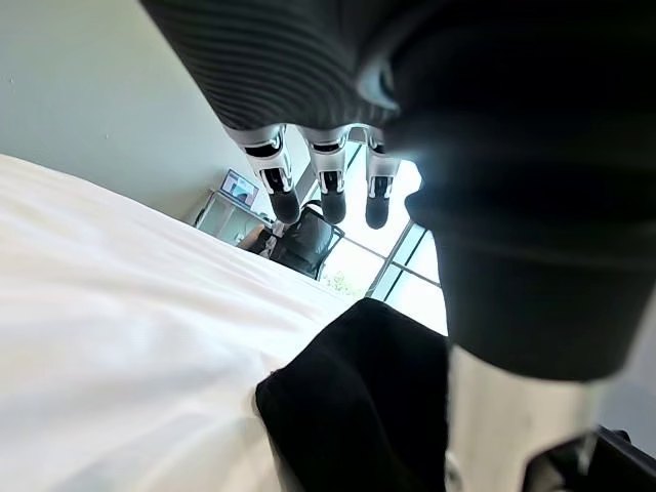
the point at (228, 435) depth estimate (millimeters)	133
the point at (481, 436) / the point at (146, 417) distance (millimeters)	123
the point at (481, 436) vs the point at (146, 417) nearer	point at (481, 436)
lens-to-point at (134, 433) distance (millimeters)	113
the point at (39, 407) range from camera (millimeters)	103
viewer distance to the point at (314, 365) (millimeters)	156
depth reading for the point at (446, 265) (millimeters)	61
